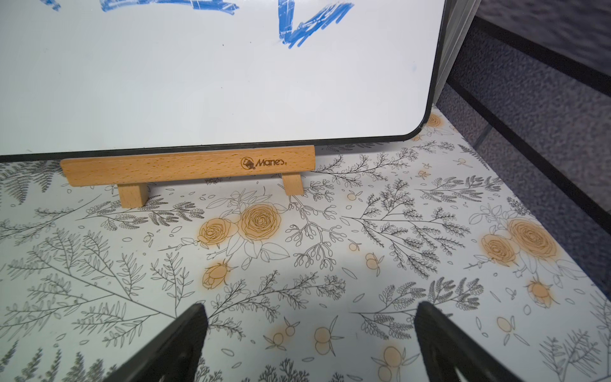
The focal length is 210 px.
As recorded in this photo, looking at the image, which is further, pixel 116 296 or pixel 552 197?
pixel 552 197

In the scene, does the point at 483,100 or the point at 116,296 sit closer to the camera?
the point at 116,296

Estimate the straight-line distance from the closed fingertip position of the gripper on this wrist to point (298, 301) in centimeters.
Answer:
6.9

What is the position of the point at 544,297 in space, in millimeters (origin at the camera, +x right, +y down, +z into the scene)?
(184, 77, 166)

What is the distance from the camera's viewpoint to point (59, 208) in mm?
202

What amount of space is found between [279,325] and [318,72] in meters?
0.185

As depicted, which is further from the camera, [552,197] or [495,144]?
[495,144]

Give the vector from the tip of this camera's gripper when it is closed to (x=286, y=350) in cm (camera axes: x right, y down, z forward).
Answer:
(-1.5, 4.6, 4.5)

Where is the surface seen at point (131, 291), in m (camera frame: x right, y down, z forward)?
(-0.132, 0.069, 0.159)

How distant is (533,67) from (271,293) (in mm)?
390

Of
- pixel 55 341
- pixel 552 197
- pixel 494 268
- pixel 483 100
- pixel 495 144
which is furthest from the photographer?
pixel 483 100

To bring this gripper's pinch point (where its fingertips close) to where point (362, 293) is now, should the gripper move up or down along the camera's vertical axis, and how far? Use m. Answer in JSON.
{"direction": "down", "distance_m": 0.021}

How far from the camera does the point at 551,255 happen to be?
189mm

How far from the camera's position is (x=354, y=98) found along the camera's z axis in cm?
19.1

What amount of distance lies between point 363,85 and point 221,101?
0.123m

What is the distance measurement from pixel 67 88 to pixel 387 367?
288 millimetres

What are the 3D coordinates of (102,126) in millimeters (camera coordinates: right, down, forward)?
(-164, -49, 170)

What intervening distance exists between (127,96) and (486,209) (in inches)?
13.30

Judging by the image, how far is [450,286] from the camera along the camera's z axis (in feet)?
0.557

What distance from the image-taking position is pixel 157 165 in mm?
166

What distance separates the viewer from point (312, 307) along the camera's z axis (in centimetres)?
15.7

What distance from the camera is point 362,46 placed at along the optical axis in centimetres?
17.6

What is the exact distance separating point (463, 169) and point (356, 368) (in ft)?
0.772

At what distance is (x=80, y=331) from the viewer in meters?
0.143

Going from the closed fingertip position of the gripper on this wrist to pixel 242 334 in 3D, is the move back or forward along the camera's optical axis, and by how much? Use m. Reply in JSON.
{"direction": "forward", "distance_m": 0.049}

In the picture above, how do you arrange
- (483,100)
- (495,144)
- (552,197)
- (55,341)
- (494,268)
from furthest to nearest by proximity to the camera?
1. (483,100)
2. (495,144)
3. (552,197)
4. (494,268)
5. (55,341)

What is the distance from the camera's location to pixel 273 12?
0.521 ft
